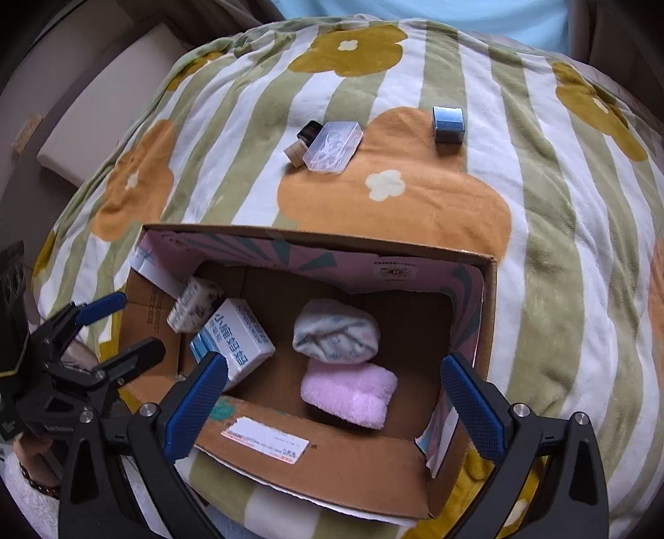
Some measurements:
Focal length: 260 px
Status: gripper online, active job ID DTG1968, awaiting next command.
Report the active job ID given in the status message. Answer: The active job ID is DTG1968.
What depth does the camera see point 201,273 at in centimetres? Answer: 28.1 centimetres.
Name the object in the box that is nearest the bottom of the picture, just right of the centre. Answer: It is a rolled-up, fluffy pink cloth.
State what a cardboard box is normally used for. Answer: Storing or shipping things
In this photo, does point 445,220 lie less than 13 centimetres from the point the shot was taken from? Answer: nope
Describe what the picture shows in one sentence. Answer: An open cardboard box holding rolled cloths and small packages sits on a striped, flowered bedspread, with a few small items beyond it and black grippers with blue pads in the foreground.
